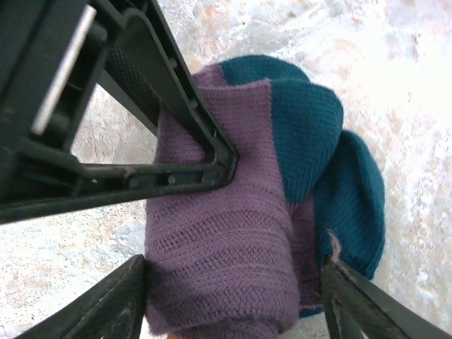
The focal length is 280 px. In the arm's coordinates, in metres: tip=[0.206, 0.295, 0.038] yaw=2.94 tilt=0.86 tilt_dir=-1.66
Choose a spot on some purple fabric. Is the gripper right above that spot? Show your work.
Purple fabric: at (222, 246)
Where the gripper would land: (234, 270)
Error right in the picture ≈ -0.003 m
Error up in the picture ≈ 0.006 m
Picture right, in the arm's axes = (cos(yaw), sin(yaw)) = (cos(2.94), sin(2.94)) = (-0.980, 0.200)
Picture up, in the arm's axes = (-sin(yaw), cos(yaw)) = (-0.200, -0.980)
Move = error right × picture right + error up × picture up = -0.003 × (-0.980, 0.200) + 0.006 × (-0.200, -0.980) = (0.002, -0.006) m
Goal = tip + move = (0.206, 0.295) + (0.002, -0.006) = (0.208, 0.289) m
Length of the move = √(0.002² + (-0.006)²) = 0.006 m
Lined up (within 0.02 m)? 0.006 < 0.02, so yes
